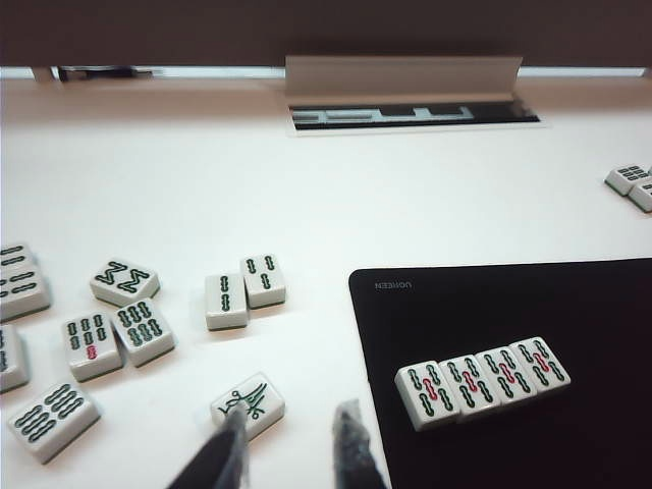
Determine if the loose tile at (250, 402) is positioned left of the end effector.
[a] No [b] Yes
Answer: [b] Yes
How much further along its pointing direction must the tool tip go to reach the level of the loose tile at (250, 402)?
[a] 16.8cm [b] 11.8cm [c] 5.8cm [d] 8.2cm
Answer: [a] 16.8cm
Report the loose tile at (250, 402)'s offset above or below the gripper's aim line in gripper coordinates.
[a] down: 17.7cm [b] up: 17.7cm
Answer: [a] down: 17.7cm
